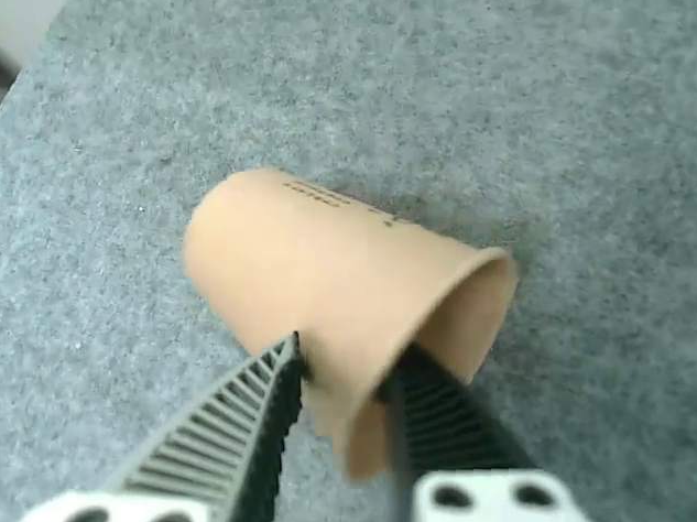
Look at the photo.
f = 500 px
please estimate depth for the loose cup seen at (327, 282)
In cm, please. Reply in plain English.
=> From the viewpoint of this photo, the loose cup seen at (327, 282) is 12.8 centimetres away.
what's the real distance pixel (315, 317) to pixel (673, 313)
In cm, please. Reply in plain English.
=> Measured point to point, pixel (315, 317) and pixel (673, 313) are 11.5 centimetres apart.
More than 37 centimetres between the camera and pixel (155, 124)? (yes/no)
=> No
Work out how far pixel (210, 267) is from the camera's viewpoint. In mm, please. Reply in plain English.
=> The range from the camera to pixel (210, 267) is 161 millimetres.
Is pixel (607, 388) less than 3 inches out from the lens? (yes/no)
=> No
